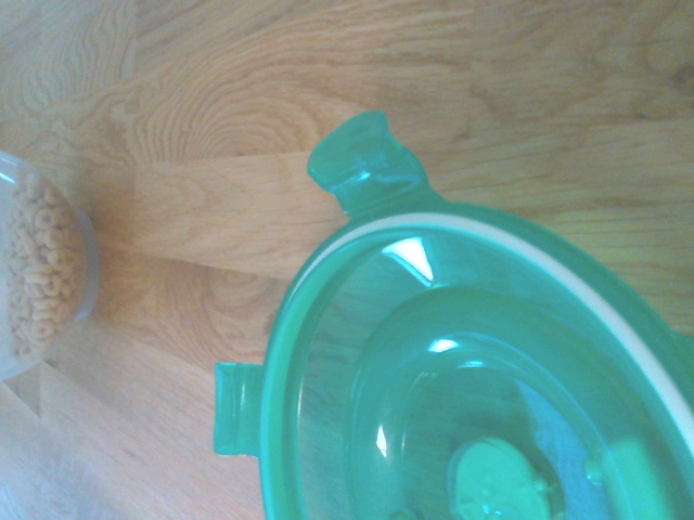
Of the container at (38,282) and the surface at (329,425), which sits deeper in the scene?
the container at (38,282)
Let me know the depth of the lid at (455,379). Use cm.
19 centimeters
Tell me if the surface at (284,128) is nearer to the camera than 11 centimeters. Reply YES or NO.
NO
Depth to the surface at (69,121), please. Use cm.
47 centimeters
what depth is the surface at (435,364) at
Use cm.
20 centimeters
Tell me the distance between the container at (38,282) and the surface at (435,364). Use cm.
28 centimeters
